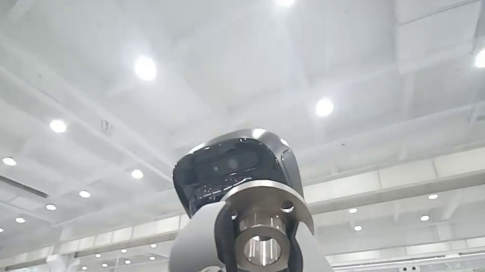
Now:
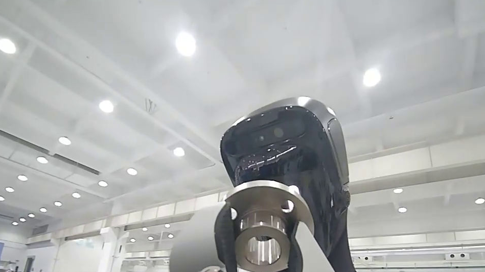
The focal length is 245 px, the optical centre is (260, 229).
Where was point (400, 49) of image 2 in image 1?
[348, 83]
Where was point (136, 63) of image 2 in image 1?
[92, 84]
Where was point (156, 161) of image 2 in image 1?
[112, 183]
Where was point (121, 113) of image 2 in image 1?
[74, 133]
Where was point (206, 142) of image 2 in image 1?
[166, 164]
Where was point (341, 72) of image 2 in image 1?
[296, 102]
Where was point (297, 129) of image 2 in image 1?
[251, 161]
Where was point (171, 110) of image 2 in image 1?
[129, 132]
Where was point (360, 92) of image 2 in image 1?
[313, 121]
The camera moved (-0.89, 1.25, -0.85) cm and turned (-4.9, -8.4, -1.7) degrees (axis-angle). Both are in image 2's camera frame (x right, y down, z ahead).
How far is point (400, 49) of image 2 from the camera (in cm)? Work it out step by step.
In image 1: (348, 83)
Lens distortion: too large to triangulate
Estimated depth ≈ 372.2 cm
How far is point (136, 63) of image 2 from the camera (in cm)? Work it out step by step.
In image 1: (92, 84)
Lens distortion: too large to triangulate
Estimated depth ≈ 417.1 cm
